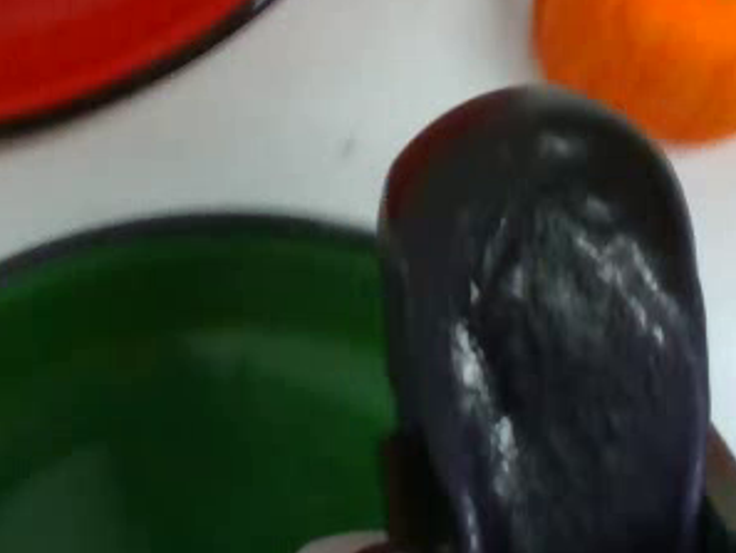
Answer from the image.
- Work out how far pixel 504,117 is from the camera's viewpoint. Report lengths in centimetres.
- It's 17.9 cm away.
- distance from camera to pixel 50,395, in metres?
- Approximately 0.316 m.
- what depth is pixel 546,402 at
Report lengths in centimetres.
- The camera is 16.9 cm from pixel 546,402.
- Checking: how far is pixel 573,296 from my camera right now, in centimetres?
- Around 17.0 cm.
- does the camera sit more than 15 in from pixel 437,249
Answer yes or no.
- no
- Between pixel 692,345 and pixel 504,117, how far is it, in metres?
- About 0.034 m, straight-line.
